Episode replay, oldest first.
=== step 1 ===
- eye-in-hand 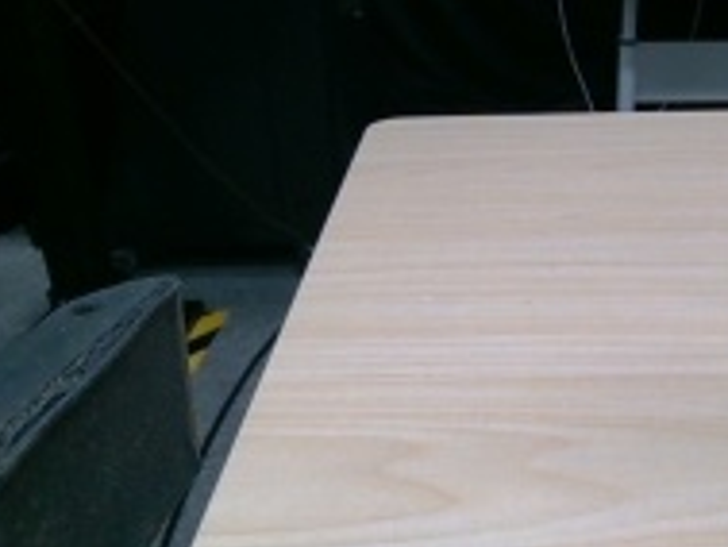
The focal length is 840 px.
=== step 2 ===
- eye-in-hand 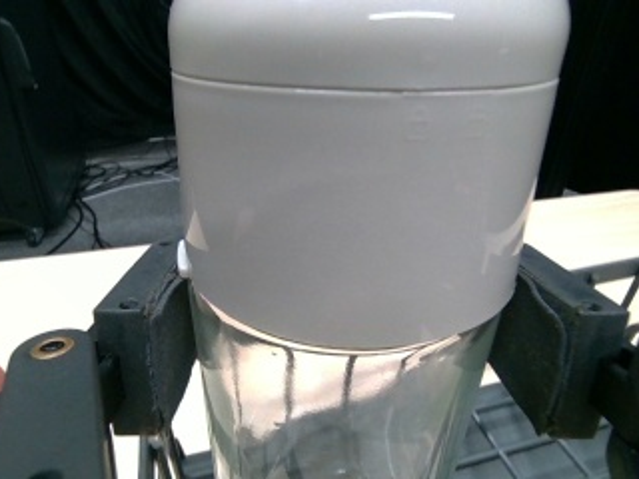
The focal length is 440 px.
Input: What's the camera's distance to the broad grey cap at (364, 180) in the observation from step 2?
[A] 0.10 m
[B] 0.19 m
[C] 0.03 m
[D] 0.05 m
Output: [D] 0.05 m
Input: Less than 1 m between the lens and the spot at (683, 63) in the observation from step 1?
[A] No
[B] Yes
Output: [A] No
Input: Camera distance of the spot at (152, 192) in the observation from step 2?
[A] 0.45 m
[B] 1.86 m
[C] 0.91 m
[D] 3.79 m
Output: [B] 1.86 m
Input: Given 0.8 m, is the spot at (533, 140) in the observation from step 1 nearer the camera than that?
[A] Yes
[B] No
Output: [A] Yes
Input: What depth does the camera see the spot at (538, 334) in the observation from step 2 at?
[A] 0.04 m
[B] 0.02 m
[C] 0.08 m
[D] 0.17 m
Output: [C] 0.08 m
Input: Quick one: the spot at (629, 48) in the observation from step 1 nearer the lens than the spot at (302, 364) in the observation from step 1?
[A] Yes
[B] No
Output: [B] No
